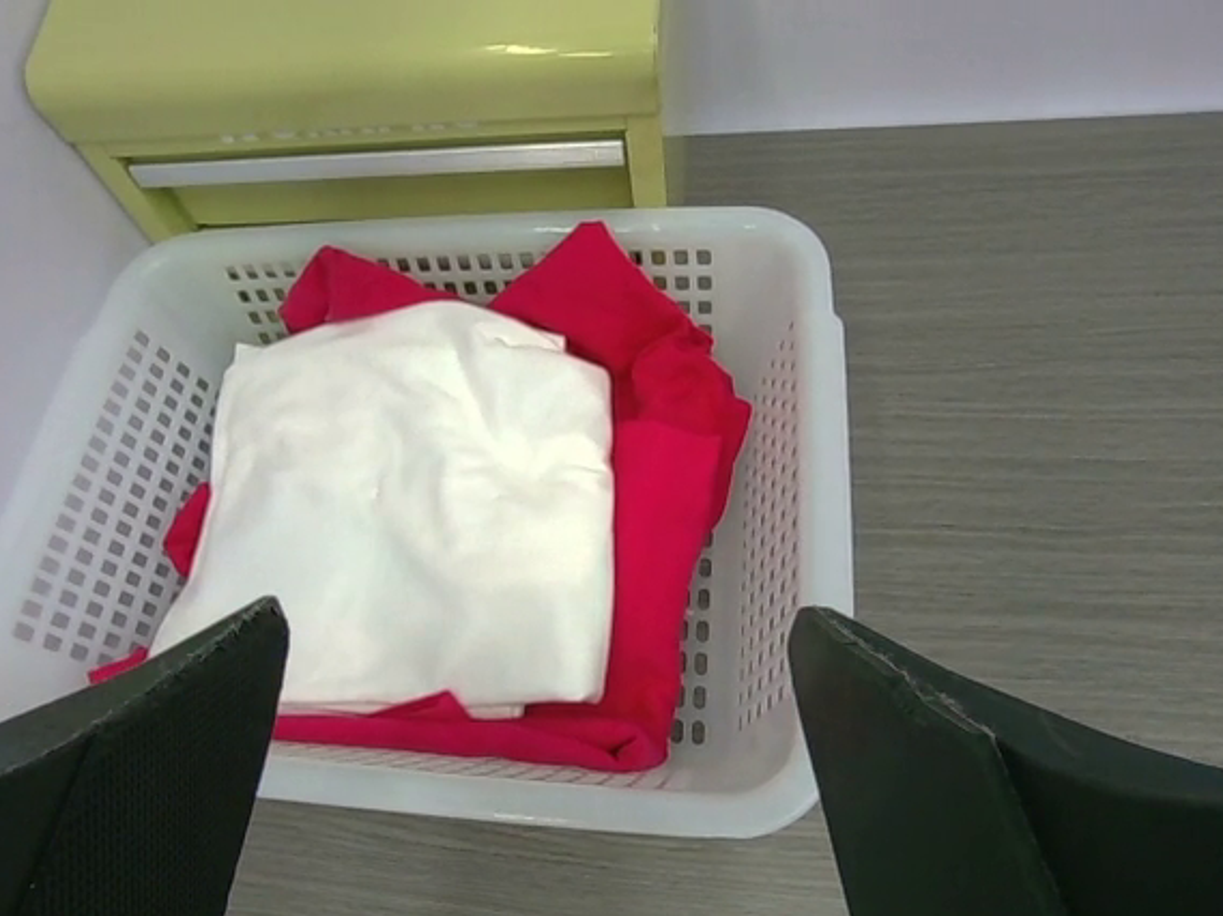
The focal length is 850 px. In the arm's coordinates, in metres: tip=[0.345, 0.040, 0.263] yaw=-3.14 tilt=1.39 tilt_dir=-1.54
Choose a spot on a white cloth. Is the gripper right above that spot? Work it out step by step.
White cloth: pixel (413, 456)
Spot straight below the gripper: (624, 786)
Error right in the picture ~ -0.093 m
Error up in the picture ~ 0.154 m
Picture right, in the arm's axes = (cos(yaw), sin(yaw)) = (cos(-3.14), sin(-3.14)) = (-1.000, -0.002)
Picture up, in the arm's axes = (-sin(yaw), cos(yaw)) = (0.002, -1.000)
Move = error right * picture right + error up * picture up = -0.093 * (-1.000, -0.002) + 0.154 * (0.002, -1.000) = (0.093, -0.154) m
Target = tip + move = (0.345, 0.040) + (0.093, -0.154) = (0.438, -0.114) m
Length of the move = sqrt(0.093**2 + (-0.154)**2) = 0.180 m
Lined up (within 0.02 m)? 0.180 >= 0.02, so no
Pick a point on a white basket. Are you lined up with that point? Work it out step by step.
White basket: pixel (74, 590)
Spot straight below the gripper: (624, 786)
Error right in the picture ~ -0.252 m
Error up in the picture ~ 0.102 m
Picture right, in the arm's axes = (cos(yaw), sin(yaw)) = (cos(-3.14), sin(-3.14)) = (-1.000, -0.002)
Picture up, in the arm's axes = (-sin(yaw), cos(yaw)) = (0.002, -1.000)
Move = error right * picture right + error up * picture up = -0.252 * (-1.000, -0.002) + 0.102 * (0.002, -1.000) = (0.252, -0.101) m
Target = tip + move = (0.345, 0.040) + (0.252, -0.101) = (0.597, -0.061) m
Length of the move = sqrt(0.252**2 + (-0.101)**2) = 0.271 m
Lined up (within 0.02 m)? 0.271 >= 0.02, so no
